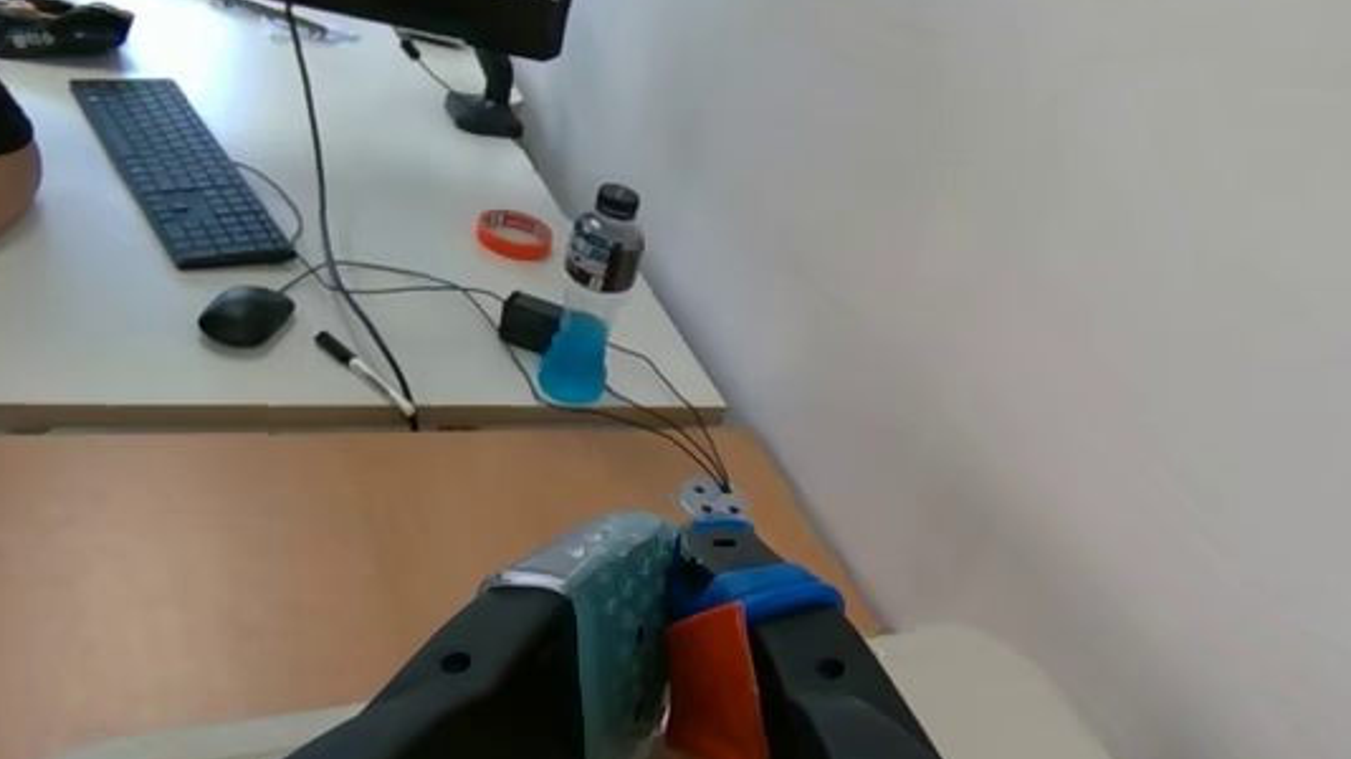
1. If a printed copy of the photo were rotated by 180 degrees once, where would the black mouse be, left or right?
right
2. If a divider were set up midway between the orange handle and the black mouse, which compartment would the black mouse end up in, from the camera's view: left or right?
left
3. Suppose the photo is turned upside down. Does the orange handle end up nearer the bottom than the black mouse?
no
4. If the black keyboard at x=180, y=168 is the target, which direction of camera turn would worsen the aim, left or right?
right
